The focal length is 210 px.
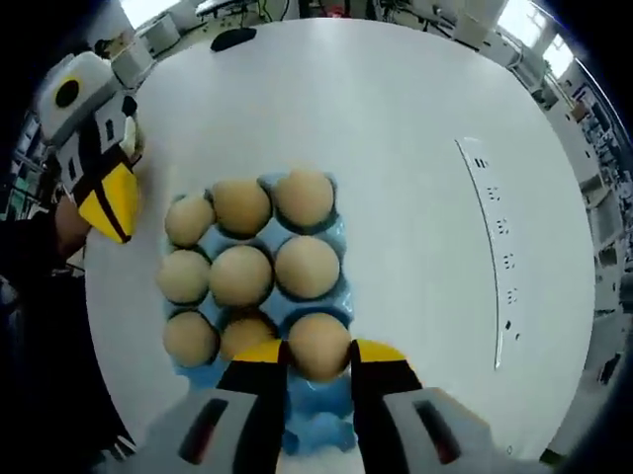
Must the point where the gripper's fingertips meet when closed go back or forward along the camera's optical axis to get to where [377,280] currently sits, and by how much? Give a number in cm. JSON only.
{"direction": "forward", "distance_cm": 4.1}

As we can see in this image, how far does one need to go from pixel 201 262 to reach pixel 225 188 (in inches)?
2.20

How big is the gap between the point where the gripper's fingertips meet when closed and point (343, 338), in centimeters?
2.2

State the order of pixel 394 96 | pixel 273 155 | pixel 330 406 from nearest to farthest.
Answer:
pixel 330 406 < pixel 273 155 < pixel 394 96

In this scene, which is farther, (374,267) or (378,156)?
(378,156)

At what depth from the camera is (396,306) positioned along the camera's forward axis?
16.4 cm

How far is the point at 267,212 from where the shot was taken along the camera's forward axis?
0.470 feet

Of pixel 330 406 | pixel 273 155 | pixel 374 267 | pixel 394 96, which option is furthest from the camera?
pixel 394 96

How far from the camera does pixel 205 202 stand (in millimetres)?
145

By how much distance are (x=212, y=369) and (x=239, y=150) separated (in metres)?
0.207

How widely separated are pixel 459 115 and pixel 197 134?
0.364 metres

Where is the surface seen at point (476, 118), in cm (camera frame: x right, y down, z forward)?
(24.8, -19.9, 21.4)

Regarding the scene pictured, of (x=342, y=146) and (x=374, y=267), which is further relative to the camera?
(x=342, y=146)

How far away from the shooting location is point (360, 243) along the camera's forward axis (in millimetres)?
175

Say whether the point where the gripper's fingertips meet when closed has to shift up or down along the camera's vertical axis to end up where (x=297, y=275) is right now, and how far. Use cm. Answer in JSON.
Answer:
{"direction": "up", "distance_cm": 3.7}

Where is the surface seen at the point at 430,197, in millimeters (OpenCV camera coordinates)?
(111, -47, 184)

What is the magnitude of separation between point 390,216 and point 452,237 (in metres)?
0.070

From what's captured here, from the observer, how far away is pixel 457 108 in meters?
0.216

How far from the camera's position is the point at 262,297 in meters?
0.129

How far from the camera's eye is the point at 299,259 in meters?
0.122

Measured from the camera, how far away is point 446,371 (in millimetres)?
151

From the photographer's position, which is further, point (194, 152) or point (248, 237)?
point (194, 152)

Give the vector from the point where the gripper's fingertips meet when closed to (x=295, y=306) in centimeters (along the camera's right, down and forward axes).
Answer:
(-2.7, -1.5, 0.1)

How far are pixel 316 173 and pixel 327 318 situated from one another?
0.305 feet

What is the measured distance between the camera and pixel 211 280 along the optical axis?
122 mm

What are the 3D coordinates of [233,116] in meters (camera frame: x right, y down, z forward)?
(-0.105, -0.157, 0.205)

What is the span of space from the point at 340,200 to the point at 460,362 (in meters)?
0.206
